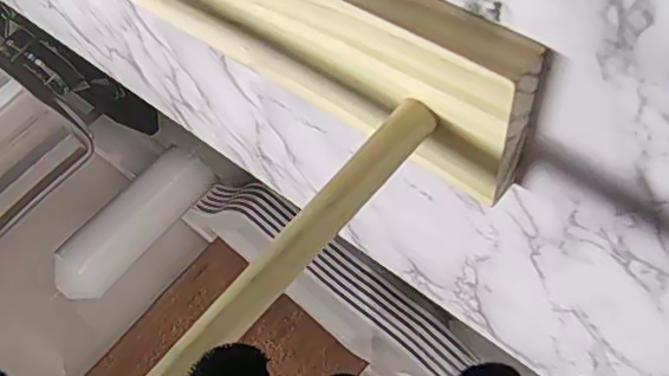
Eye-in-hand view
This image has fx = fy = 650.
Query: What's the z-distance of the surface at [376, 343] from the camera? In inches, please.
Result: Roughly 19.0 inches.
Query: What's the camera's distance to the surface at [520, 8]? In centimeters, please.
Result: Roughly 20.4 centimeters.
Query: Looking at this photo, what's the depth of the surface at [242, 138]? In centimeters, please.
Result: Roughly 47.5 centimeters.
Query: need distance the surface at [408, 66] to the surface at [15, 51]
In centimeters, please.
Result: Roughly 56.2 centimeters.
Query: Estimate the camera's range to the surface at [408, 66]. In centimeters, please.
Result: Roughly 23.3 centimeters.
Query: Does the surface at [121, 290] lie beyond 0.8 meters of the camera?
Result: No.
